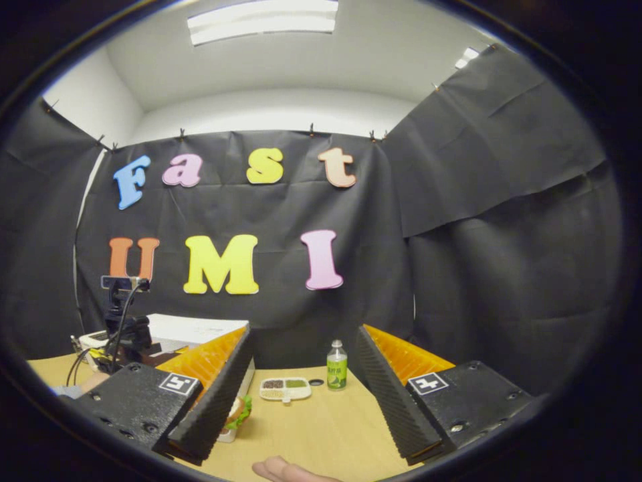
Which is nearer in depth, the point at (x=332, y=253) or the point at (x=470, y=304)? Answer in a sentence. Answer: Comparing the point at (x=332, y=253) and the point at (x=470, y=304), the smaller distance from the camera belongs to the point at (x=470, y=304).
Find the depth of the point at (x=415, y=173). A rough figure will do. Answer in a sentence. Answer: From the lens, the point at (x=415, y=173) is about 98 centimetres away.
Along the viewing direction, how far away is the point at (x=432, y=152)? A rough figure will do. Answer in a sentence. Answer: From the viewpoint of this photo, the point at (x=432, y=152) is 85 centimetres away.
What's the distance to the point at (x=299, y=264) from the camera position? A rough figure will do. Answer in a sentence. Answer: Judging by eye, the point at (x=299, y=264) is 98 centimetres from the camera.
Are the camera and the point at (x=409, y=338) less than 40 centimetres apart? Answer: No
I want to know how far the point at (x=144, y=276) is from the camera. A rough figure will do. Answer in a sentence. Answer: The point at (x=144, y=276) appears at a camera distance of 75 centimetres.
